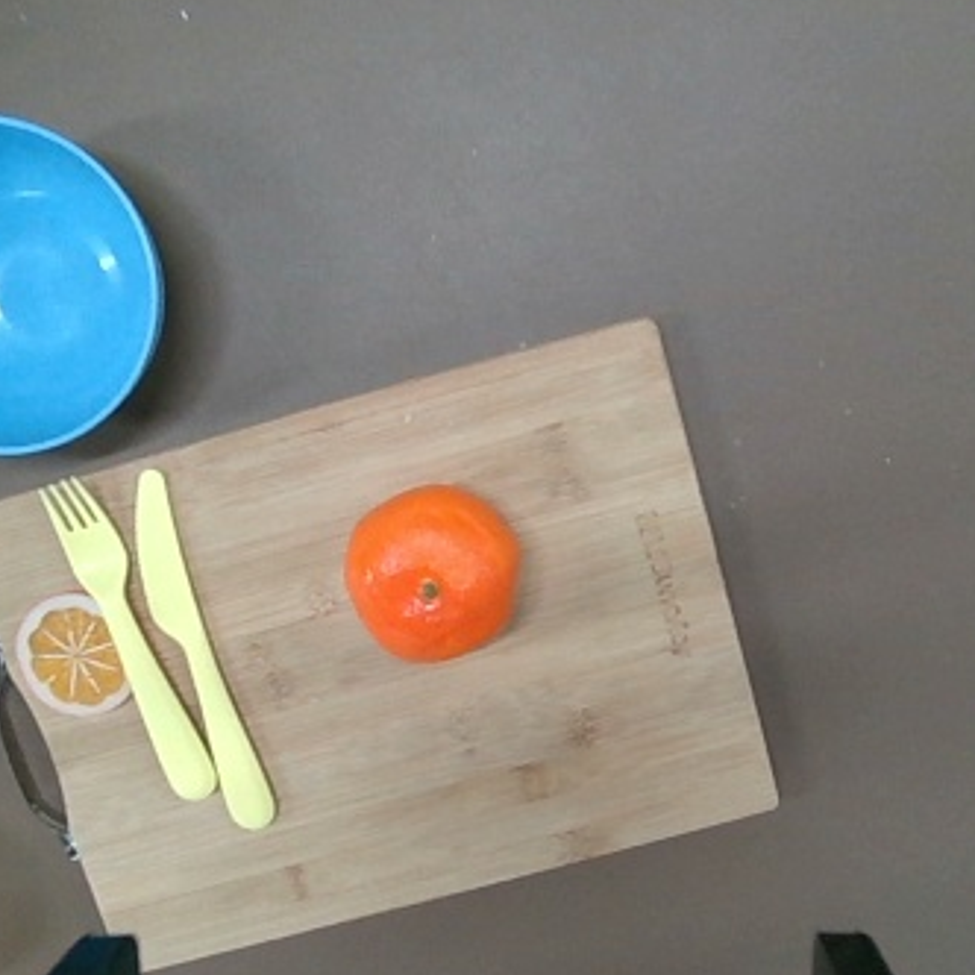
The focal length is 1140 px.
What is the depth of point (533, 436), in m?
0.511
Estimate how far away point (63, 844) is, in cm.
55.5
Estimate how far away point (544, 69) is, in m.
0.498
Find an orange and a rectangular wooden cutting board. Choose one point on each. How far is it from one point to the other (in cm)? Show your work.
Orange: at (436, 553), depth ≈ 47.3 cm
Rectangular wooden cutting board: at (591, 735), depth ≈ 53.5 cm
Offset across the image ≈ 10.9 cm
Depth offset = 53.5 - 47.3 = 6.2 cm
Straight-line distance = √(offset across the image² + depth offset²) = √(10.9² + 6.2²) = 12.5 cm
